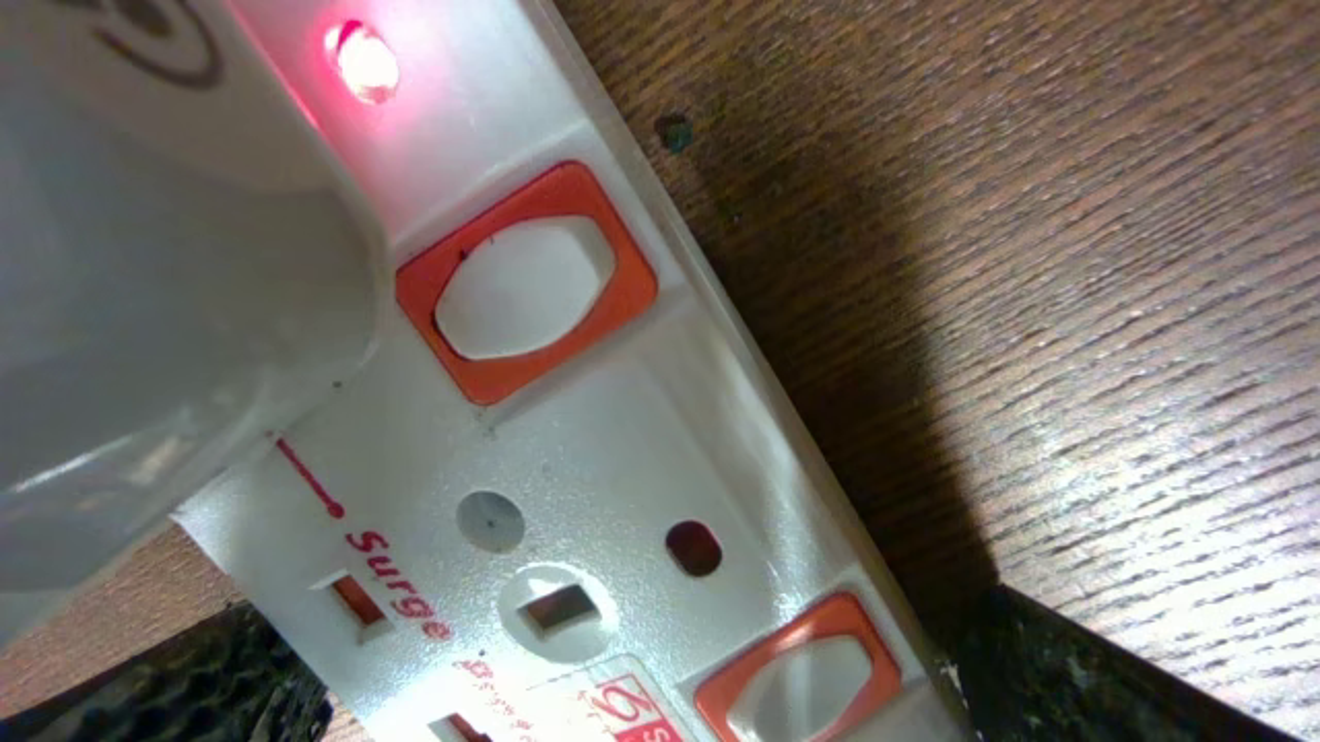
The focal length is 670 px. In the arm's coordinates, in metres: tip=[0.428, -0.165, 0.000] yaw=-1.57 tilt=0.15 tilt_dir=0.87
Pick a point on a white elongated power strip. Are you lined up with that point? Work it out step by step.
White elongated power strip: at (543, 543)
Where the gripper would land: (652, 614)
Offset right in the image ≈ -0.009 m
Offset up in the image ≈ 0.024 m
Image right, in the arm's axes = (cos(yaw), sin(yaw)) = (cos(-1.57), sin(-1.57)) = (0.001, -1.000)
Image up, in the arm's axes = (-sin(yaw), cos(yaw)) = (1.000, 0.001)
Move = offset right * image right + offset up * image up = -0.009 * (0.001, -1.000) + 0.024 * (1.000, 0.001) = (0.024, 0.009) m
Goal = tip + move = (0.428, -0.165) + (0.024, 0.009) = (0.452, -0.156) m
Length of the move = sqrt(0.024^2 + 0.009^2) = 0.026 m
Lined up (within 0.02 m)? 0.026 >= 0.02, so no
